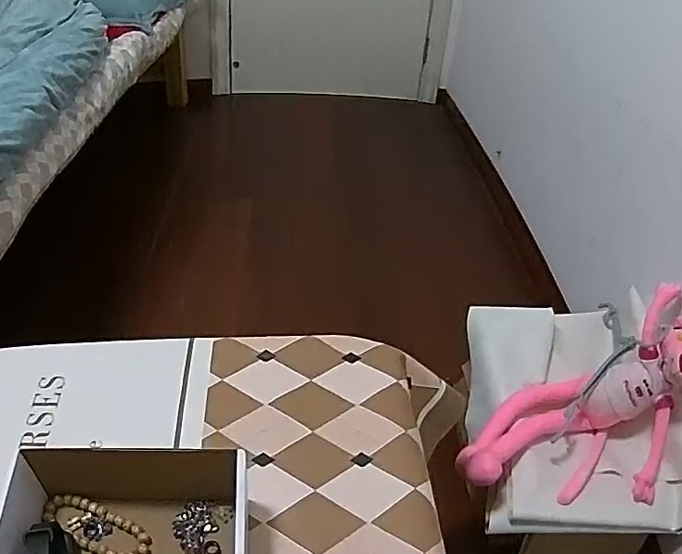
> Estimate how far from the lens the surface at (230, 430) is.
The camera is 48.4 cm from the surface at (230, 430).
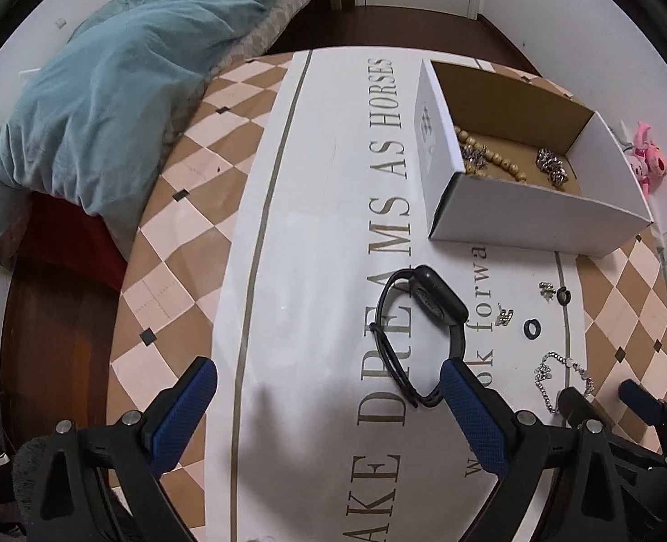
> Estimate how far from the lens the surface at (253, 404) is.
The camera is 15.0 cm from the surface at (253, 404).
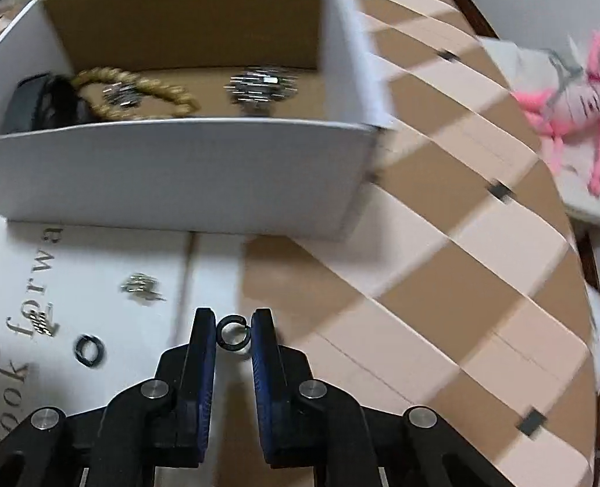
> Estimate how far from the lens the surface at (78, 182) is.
The camera is 11.5 cm from the surface at (78, 182).
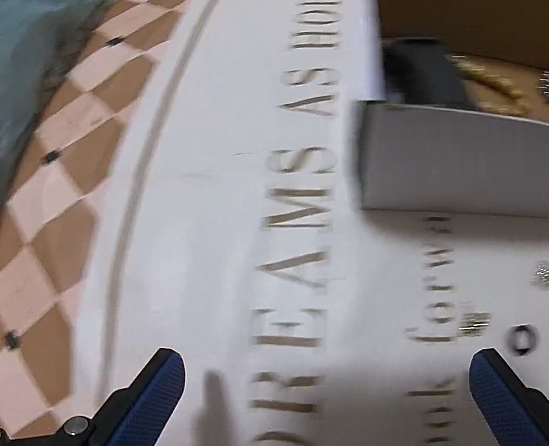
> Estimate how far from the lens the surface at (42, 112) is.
The camera is 23.4 cm from the surface at (42, 112).
